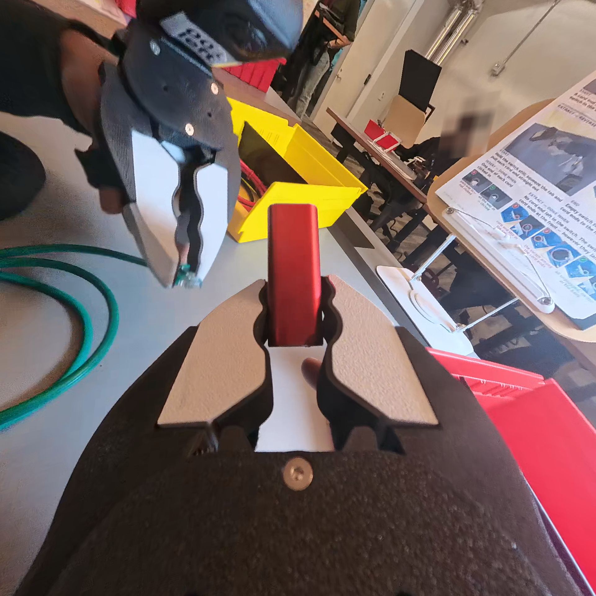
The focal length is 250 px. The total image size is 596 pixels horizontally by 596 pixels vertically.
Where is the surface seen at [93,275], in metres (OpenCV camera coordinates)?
(-0.165, -0.018, 0.202)

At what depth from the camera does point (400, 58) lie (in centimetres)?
413.6

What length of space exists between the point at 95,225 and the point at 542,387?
565mm

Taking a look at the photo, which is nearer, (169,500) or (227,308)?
(169,500)

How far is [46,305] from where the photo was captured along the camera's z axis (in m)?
0.182

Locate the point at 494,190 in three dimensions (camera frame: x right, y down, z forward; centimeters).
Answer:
(31.9, -17.5, 40.6)

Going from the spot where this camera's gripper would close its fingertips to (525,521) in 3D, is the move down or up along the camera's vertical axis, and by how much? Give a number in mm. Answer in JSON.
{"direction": "down", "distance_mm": 50}

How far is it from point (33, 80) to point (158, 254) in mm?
138

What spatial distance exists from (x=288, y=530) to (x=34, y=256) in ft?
0.885

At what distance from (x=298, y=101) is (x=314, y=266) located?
4.266m

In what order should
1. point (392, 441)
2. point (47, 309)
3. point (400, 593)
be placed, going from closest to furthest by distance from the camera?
1. point (400, 593)
2. point (392, 441)
3. point (47, 309)

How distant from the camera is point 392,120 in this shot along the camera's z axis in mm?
1896

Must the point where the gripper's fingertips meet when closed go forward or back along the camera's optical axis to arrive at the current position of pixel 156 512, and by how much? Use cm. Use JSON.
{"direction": "back", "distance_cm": 10.0}

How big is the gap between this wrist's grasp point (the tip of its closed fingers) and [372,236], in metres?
0.553

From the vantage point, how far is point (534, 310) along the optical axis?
0.359 meters

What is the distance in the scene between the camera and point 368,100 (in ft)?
14.704

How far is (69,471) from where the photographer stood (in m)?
0.139

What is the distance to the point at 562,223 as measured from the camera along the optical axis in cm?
35.7

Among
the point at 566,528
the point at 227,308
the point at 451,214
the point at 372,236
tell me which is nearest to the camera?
the point at 227,308

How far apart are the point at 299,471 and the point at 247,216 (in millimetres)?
283

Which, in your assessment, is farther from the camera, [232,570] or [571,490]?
[571,490]

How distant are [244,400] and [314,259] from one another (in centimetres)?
6.3

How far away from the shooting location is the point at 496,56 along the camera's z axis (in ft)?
11.621

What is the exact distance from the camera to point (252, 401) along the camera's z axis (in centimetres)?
6.8

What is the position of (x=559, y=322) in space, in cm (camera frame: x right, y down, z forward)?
(35.8, 3.4, 34.2)

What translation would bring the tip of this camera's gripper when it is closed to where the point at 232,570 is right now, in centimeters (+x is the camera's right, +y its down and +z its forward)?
(-1.0, 5.0, -10.6)
